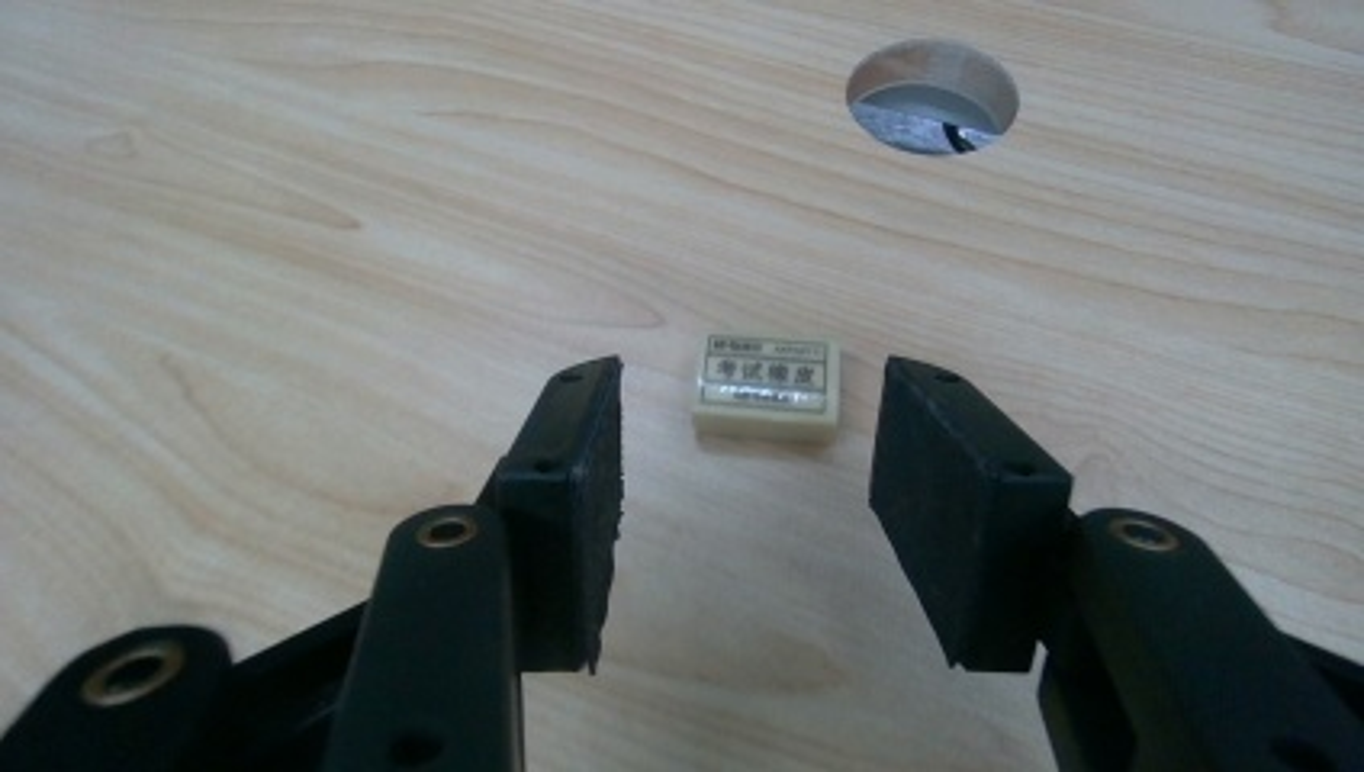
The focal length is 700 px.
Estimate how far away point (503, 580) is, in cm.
6.2
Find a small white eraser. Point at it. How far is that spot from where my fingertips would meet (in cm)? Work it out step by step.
Where the fingertips would meet: at (736, 426), depth ≈ 11.2 cm
Small white eraser: at (764, 377), depth ≈ 15.6 cm
Forward = object depth - fingertip depth = 15.6 - 11.2 = 4.4 cm
Right of the fingertips ≈ 1.0 cm
Down from the fingertips ≈ -0.8 cm
Distance = sqrt(forward^2 + right^2 + down^2) = sqrt(4.4^2 + 1.0^2 + (-0.8)^2) = 4.6 cm
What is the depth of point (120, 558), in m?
0.163
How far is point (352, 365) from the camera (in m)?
0.182
